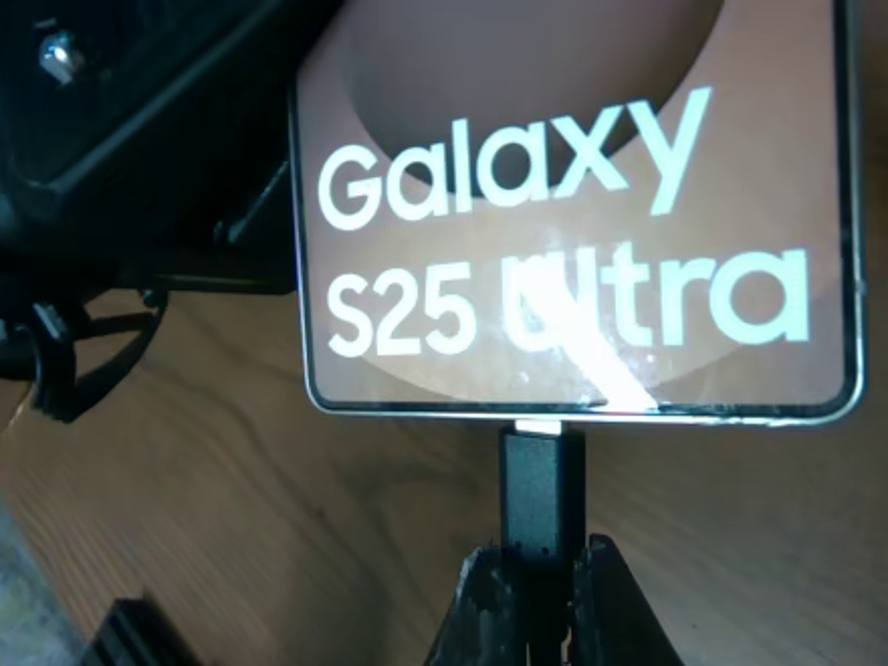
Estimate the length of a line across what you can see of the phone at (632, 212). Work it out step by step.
Real size ≈ 7.5 cm
Opposite edges: (297, 212), (858, 212)
Apparent size = 858 - 297 = 561 px
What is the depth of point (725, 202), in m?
0.073
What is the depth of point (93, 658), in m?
0.460
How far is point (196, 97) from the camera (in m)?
0.090
